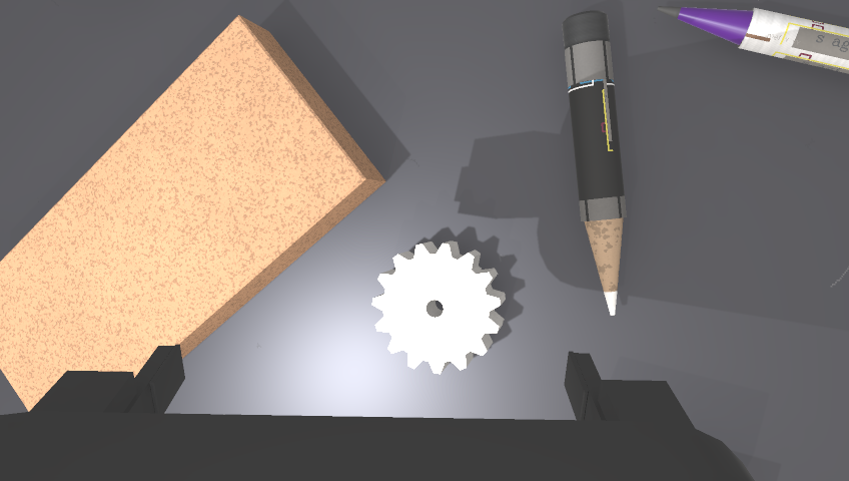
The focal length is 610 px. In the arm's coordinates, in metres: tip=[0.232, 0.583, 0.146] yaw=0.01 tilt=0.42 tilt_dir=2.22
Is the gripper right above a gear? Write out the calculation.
Gear: at (422, 315)
Where the gripper would land: (447, 308)
Error right in the image ≈ -0.009 m
Error up in the image ≈ -0.003 m
Image right, in the arm's axes = (cos(yaw), sin(yaw)) = (cos(0.01), sin(0.01)) = (1.000, 0.010)
Image up, in the arm's axes = (-sin(yaw), cos(yaw)) = (-0.010, 1.000)
Move = error right × image right + error up × image up = -0.009 × (1.000, 0.010) + (-0.003) × (-0.010, 1.000) = (-0.009, -0.003) m
Target = tip + move = (0.232, 0.583) + (-0.009, -0.003) = (0.223, 0.580) m
Distance to move = √((-0.009)² + (-0.003)²) = 0.009 m
Lined up (within 0.02 m)? 0.009 < 0.02, so yes
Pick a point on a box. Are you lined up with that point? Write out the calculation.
Box: at (180, 217)
Where the gripper would land: (447, 308)
Error right in the image ≈ -0.109 m
Error up in the image ≈ 0.032 m
Image right, in the arm's axes = (cos(yaw), sin(yaw)) = (cos(0.01), sin(0.01)) = (1.000, 0.010)
Image up, in the arm's axes = (-sin(yaw), cos(yaw)) = (-0.010, 1.000)
Move = error right × image right + error up × image up = -0.109 × (1.000, 0.010) + 0.032 × (-0.010, 1.000) = (-0.109, 0.031) m
Target = tip + move = (0.232, 0.583) + (-0.109, 0.031) = (0.123, 0.614) m
Distance to move = √((-0.109)² + 0.031²) = 0.113 m
Lined up (within 0.02 m)? 0.113 ≥ 0.02, so no
